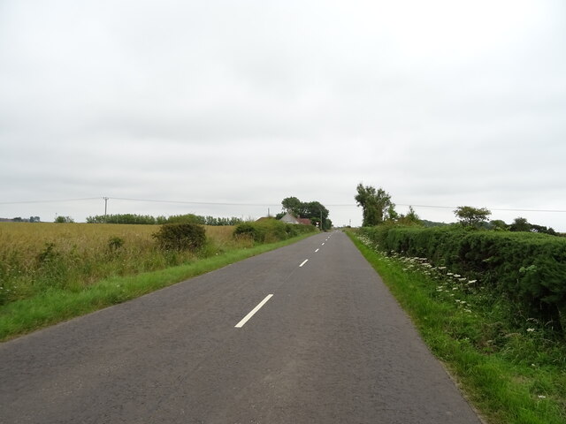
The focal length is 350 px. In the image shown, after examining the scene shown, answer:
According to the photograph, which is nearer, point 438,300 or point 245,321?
point 245,321

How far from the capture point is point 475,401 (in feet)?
12.1

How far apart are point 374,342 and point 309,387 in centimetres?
195

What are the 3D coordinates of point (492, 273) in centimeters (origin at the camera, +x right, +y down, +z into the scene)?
(470, 138, 788)

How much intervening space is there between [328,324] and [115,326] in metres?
3.81

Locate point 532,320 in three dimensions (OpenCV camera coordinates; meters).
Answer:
(4.06, 1.76, 5.70)

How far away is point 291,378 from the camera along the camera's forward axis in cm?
416

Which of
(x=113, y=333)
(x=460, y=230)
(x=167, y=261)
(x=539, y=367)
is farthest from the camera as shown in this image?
(x=167, y=261)

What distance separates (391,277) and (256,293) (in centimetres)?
517

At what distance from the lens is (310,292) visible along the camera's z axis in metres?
9.50

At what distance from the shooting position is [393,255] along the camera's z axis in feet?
61.1

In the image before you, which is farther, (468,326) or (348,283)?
(348,283)

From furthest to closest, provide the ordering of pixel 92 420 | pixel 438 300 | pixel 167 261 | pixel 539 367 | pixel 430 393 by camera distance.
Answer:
pixel 167 261 > pixel 438 300 > pixel 539 367 > pixel 430 393 > pixel 92 420

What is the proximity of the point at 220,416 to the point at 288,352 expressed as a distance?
1859mm

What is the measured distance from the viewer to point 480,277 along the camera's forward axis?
845cm

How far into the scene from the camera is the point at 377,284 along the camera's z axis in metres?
11.0

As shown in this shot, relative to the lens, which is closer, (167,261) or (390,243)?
(167,261)

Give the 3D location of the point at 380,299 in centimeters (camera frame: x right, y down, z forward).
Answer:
(245, 220, 877)

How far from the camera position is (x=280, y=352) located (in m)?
4.98

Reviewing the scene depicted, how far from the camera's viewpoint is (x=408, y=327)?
6.43 metres

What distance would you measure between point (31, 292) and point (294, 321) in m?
6.27

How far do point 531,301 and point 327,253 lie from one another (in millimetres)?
17517

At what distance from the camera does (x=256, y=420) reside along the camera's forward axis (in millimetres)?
3258
